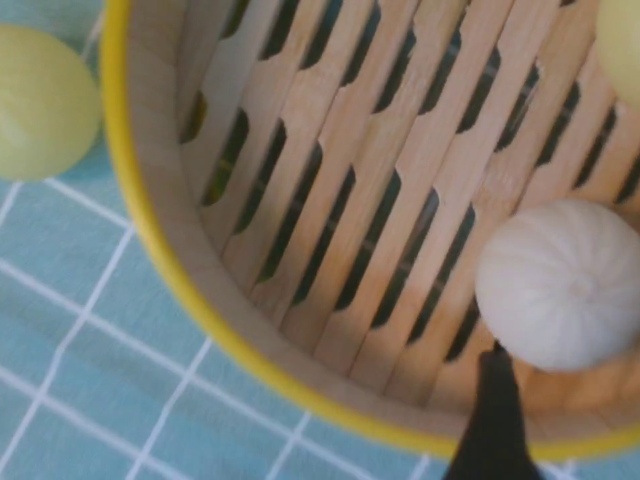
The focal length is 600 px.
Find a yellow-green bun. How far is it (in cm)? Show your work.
Pixel: (29, 91)
Edge pixels: (29, 180), (30, 29)
Size in the image = √((30 - 29)² + (180 - 29)²) = 151 px
Actual size ≈ 5.2 cm
Distance = focal length × actual size / size in the image = 600 × 5.2 / 151 = 20.7 cm
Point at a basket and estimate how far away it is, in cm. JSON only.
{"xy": [340, 131], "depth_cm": 20.0}
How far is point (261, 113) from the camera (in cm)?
20.2
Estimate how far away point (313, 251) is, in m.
0.206
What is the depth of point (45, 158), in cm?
20.9
